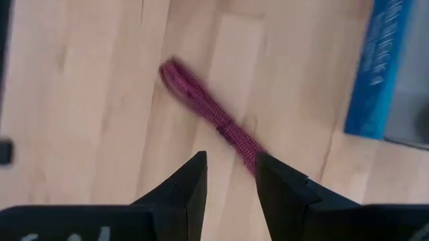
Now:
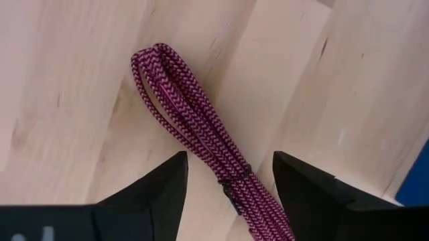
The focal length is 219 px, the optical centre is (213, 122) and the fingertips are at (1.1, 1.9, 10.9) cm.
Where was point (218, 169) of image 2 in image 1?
[216, 122]
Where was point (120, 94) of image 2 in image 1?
[155, 90]
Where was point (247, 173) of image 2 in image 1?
[234, 122]
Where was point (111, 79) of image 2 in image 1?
[149, 83]
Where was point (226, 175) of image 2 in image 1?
[221, 124]
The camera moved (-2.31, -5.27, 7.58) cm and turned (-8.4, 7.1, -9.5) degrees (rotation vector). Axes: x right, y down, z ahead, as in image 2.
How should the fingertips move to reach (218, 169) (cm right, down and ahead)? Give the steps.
In image 1: (216, 122)
Lens distortion: small
Corrected for the turn = (216, 122) rotated by (8.4, -7.1, 9.5) degrees = (191, 88)
Disparity in y = 88 − 169 = -81 px
Pixels from centre = 88 − 122 = -34 px
Depth = (focal length × move down − pixels from centre × move ahead) ÷ disparity = (219 × (-5.27) − (-34) × 7.58) ÷ (-81) = (-1154.13 − (-257.72)) ÷ (-81) = -896.41 ÷ (-81) = 11.1 cm
Right of the camera = (x − centre x) × depth ÷ focal length = (218 − 213) × 11.1 ÷ 219 = 0.3 cm
Down from the camera = (y − centre y) × depth ÷ focal length = (169 − 122) × 11.1 ÷ 219 = 2.4 cm
Offset = (right, down, depth) − fingertips = (0.3, 2.4, 11.1) − (1.1, 1.9, 10.9) = (-0.8, 0.5, 0.2) cm
Between the fingers? yes
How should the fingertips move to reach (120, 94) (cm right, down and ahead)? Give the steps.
In image 1: (155, 90)
Lens distortion: small
Corrected for the turn = (155, 90) rotated by (8.4, -7.1, 9.5) degrees = (132, 42)
Disparity in y = 42 − 94 = -52 px
Pixels from centre = 42 − 122 = -80 px
Depth = (focal length × move down − pixels from centre × move ahead) ÷ disparity = (219 × (-5.27) − (-80) × 7.58) ÷ (-52) = (-1154.13 − (-606.4)) ÷ (-52) = -547.73 ÷ (-52) = 10.5 cm
Right of the camera = (x − centre x) × depth ÷ focal length = (120 − 213) × 10.5 ÷ 219 = -4.5 cm
Down from the camera = (y − centre y) × depth ÷ focal length = (94 − 122) × 10.5 ÷ 219 = -1.3 cm
Offset = (right, down, depth) − fingertips = (-4.5, -1.3, 10.5) − (1.1, 1.9, 10.9) = (-5.6, -3.2, -0.4) cm
Between the fingers? no
